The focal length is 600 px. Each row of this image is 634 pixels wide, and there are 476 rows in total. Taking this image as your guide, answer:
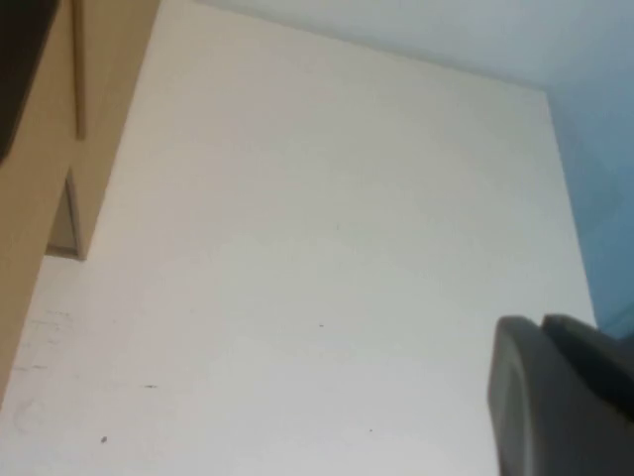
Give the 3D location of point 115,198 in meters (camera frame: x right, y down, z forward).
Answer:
(-0.168, -0.040, 0.521)

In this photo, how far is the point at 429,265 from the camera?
56.5 cm

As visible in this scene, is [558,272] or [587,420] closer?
[587,420]

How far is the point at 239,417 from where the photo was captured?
1.470 feet

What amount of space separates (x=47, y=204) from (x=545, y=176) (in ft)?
1.743

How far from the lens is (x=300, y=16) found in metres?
0.698

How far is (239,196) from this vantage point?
554 mm

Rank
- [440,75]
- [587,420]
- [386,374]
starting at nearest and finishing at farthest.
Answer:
1. [587,420]
2. [386,374]
3. [440,75]

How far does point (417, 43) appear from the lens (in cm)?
71.5

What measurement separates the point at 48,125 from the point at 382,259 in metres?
0.332

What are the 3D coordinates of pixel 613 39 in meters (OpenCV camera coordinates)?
(0.346, -0.234, 0.685)

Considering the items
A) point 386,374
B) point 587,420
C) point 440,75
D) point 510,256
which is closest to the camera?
point 587,420

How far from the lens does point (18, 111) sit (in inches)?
9.85

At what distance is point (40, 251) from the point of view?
0.333 meters

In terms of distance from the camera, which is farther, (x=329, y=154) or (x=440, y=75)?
(x=440, y=75)

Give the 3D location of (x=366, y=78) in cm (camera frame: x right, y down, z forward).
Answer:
(6.5, -18.9, 68.2)

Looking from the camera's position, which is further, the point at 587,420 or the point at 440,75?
the point at 440,75

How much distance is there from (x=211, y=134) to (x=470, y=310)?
29.7 cm

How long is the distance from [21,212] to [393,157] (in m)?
0.419

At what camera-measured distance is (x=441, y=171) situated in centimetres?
63.4

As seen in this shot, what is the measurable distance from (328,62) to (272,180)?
0.622 feet

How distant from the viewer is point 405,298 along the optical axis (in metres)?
0.538

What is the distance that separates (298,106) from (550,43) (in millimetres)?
309
